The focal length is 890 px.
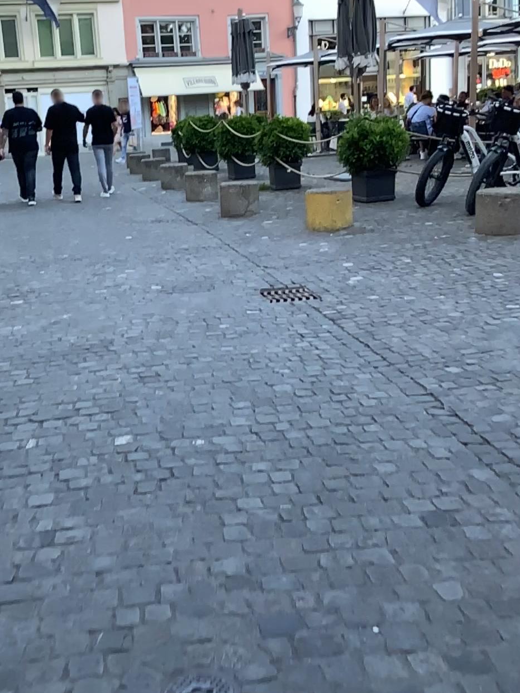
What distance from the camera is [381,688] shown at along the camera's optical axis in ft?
6.56

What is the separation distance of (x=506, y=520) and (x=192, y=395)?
175 centimetres

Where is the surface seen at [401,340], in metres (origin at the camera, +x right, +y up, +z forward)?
(0.77, 0.03, 4.94)

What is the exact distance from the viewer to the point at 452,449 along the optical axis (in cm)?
340

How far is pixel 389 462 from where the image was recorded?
3.30 m

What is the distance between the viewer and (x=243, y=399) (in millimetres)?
4078

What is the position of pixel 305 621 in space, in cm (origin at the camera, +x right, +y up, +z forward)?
(11, -68, 226)

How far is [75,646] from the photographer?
86.1 inches

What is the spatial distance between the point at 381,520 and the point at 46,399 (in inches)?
78.0

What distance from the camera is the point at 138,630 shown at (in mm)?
2248

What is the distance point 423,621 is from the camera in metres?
2.25

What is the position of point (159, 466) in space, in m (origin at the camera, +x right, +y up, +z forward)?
(-0.37, -0.45, 3.32)

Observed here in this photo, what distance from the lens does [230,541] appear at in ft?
8.85

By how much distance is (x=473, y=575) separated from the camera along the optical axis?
2.47 m
